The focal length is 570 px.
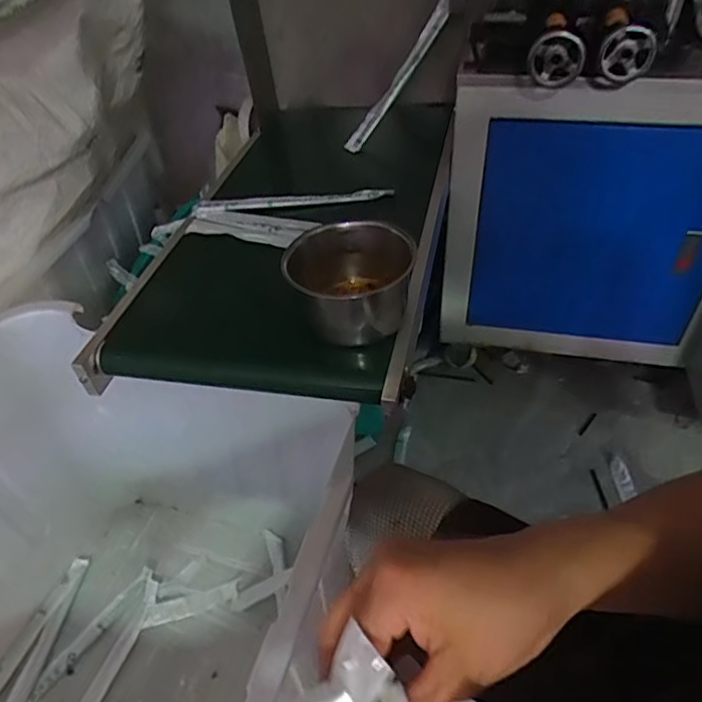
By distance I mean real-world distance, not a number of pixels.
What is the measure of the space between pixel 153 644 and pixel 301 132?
0.882 meters

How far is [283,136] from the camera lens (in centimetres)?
105.8

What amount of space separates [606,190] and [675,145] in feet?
0.417

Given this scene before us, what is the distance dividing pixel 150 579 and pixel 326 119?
0.826 meters

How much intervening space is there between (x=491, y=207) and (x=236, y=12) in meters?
0.500

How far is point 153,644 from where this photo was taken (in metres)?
0.834

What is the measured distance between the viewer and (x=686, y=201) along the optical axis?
89.2 centimetres

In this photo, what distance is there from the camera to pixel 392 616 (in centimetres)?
23.5

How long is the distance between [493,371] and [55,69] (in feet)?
2.907

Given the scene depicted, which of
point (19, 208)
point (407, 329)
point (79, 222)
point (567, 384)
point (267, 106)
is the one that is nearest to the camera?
point (407, 329)

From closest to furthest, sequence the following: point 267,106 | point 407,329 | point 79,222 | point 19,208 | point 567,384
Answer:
point 407,329
point 19,208
point 79,222
point 267,106
point 567,384

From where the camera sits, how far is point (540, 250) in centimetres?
106.6

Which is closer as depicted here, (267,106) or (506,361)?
(267,106)

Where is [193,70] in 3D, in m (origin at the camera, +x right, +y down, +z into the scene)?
(-0.355, -0.630, 1.282)

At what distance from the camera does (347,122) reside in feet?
3.340

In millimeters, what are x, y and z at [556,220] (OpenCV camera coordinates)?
(354, -226, 984)

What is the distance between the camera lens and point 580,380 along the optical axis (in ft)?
3.735

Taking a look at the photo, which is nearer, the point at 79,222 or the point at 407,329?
the point at 407,329

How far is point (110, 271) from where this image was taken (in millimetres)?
956

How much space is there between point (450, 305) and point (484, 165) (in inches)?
10.66

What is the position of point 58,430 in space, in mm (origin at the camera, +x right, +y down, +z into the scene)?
(-420, 115, 820)

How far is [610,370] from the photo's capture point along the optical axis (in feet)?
3.703

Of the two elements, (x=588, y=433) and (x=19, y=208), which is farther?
(x=588, y=433)
